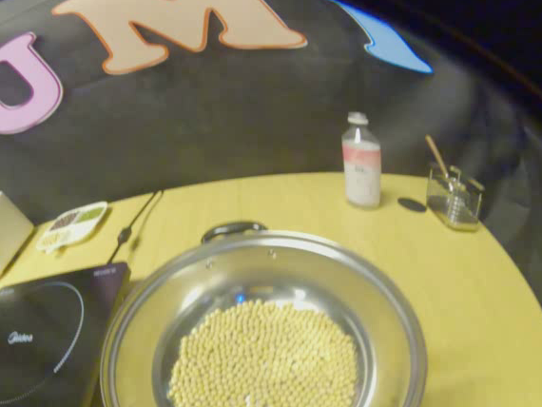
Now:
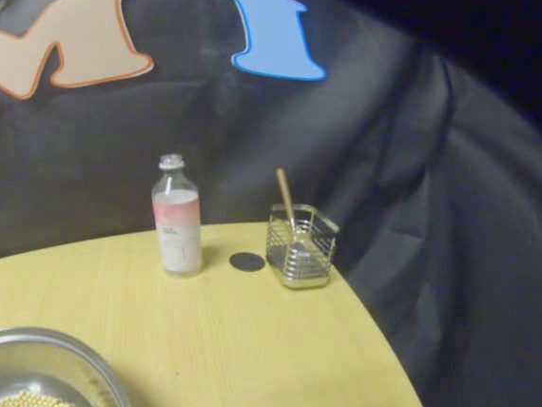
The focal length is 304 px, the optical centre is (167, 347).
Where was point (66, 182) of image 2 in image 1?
[242, 122]
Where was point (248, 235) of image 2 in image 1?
[404, 185]
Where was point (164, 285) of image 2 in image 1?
[352, 215]
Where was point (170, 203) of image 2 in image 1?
[361, 149]
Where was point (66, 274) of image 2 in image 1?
[253, 203]
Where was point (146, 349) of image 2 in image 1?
hidden
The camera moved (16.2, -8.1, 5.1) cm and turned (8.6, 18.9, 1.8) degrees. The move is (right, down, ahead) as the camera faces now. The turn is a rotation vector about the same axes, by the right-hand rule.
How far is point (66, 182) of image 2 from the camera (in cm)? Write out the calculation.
Same point in image 1: (242, 122)
Lens distortion: too large to triangulate
Estimated depth ~ 46.5 cm
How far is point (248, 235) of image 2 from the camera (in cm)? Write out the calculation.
Same point in image 1: (404, 185)
Lens distortion: too large to triangulate
Estimated depth ~ 56.3 cm
